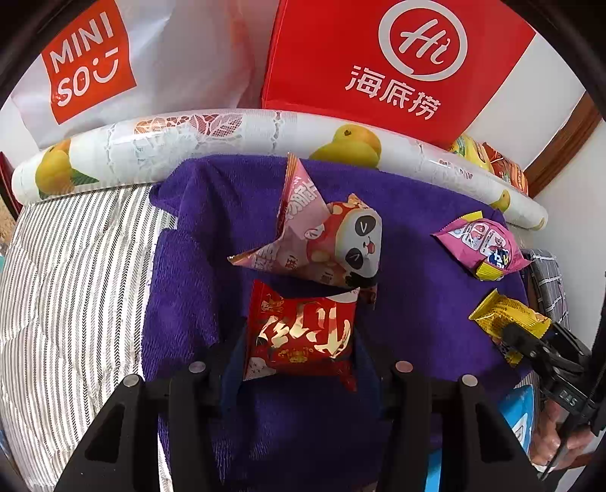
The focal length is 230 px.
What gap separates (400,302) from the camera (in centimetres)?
16.3

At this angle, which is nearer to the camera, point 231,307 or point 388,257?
point 231,307

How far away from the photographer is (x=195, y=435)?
44mm

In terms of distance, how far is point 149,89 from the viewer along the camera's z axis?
4.00 inches

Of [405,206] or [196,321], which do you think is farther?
[405,206]

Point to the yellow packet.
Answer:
(508, 318)

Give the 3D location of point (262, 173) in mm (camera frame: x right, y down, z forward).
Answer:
(-25, -61, 150)

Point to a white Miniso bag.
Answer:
(114, 68)

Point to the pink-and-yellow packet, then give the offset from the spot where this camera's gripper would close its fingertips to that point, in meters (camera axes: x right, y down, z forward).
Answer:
(481, 246), offset (0.164, -0.050, 0.031)

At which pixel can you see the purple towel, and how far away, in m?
(409, 280), 0.174 m

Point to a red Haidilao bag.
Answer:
[398,64]

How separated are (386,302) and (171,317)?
139mm

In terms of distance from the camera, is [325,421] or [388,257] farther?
[388,257]

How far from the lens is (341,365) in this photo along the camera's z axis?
97 mm

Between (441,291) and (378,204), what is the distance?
9.5cm

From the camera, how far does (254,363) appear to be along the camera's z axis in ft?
0.34

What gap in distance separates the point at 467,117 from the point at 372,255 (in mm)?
215

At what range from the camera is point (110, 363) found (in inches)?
4.02

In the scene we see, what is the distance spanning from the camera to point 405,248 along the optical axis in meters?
0.19

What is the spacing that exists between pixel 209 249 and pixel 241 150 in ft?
0.23

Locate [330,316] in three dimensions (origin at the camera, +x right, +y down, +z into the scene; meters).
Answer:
(0.014, 0.024, 0.103)

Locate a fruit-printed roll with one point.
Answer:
(227,133)

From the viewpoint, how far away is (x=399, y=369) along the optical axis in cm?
7.1
